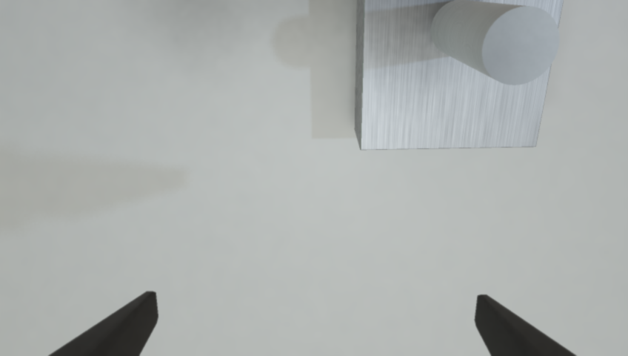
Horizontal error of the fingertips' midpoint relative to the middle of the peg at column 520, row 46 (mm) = 91
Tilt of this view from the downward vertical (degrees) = 23
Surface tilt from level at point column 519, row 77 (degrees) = 0
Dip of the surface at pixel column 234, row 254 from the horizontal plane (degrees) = 0
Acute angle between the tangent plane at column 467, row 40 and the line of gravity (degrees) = 0
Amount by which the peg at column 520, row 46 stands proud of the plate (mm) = 69
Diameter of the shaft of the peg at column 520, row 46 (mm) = 25
